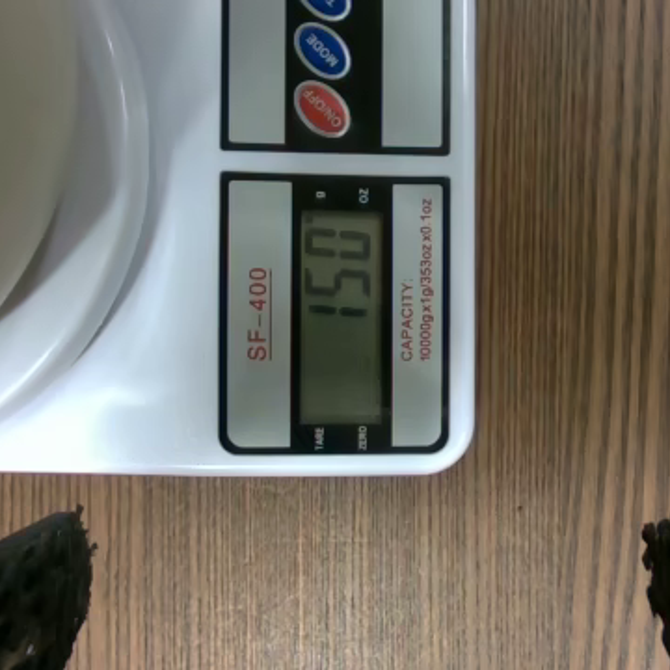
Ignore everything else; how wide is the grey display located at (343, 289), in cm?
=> 1.9 cm
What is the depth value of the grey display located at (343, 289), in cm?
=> 14.7 cm
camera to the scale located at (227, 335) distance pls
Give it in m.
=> 0.145 m
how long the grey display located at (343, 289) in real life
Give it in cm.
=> 5.1 cm
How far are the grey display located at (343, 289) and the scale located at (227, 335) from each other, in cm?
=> 3.0 cm
